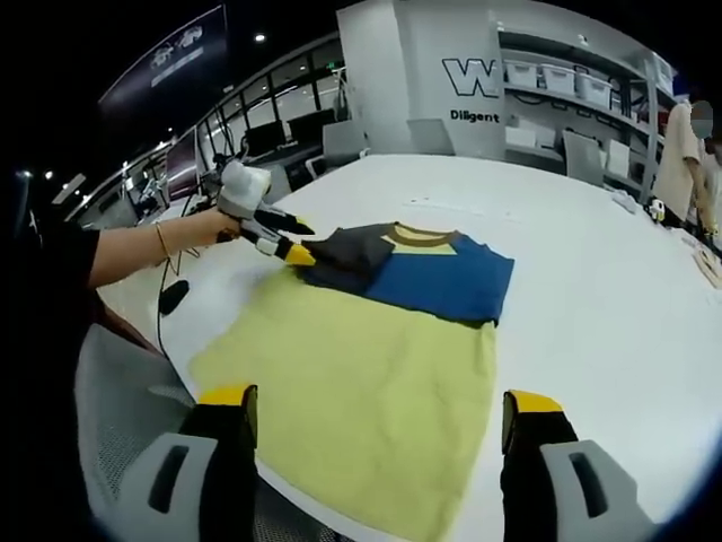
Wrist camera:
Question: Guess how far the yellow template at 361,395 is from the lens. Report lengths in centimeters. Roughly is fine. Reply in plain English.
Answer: The camera's distance to the yellow template at 361,395 comes out to 22 cm.

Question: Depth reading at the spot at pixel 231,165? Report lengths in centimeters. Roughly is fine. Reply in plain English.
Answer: Measured from the camera, the spot at pixel 231,165 is 25 cm away.

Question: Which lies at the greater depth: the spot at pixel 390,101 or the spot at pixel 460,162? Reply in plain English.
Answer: In terms of distance to the camera, between the spot at pixel 390,101 and the spot at pixel 460,162 the larger belongs to the spot at pixel 390,101.

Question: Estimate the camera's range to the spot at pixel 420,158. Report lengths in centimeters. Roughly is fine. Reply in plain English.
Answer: Looking through the camera, the spot at pixel 420,158 is about 95 cm away.

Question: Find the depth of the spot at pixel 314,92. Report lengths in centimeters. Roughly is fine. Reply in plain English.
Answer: From the viewpoint of this photo, the spot at pixel 314,92 is 282 cm away.

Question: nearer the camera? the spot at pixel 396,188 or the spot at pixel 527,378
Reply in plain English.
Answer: Of the spot at pixel 396,188 and the spot at pixel 527,378, the lower depth value goes to the spot at pixel 527,378.

